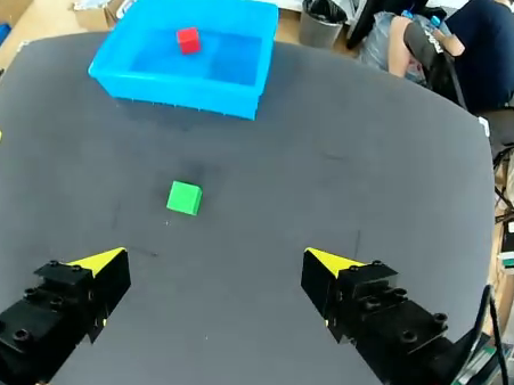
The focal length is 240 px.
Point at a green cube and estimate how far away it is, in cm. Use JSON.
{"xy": [185, 197], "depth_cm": 25.0}
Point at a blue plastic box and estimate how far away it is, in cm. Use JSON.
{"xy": [139, 64], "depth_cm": 33.9}
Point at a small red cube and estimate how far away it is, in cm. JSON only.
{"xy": [189, 44], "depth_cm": 31.8}
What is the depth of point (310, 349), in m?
0.219
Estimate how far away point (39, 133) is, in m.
0.318
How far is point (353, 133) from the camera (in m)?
0.289
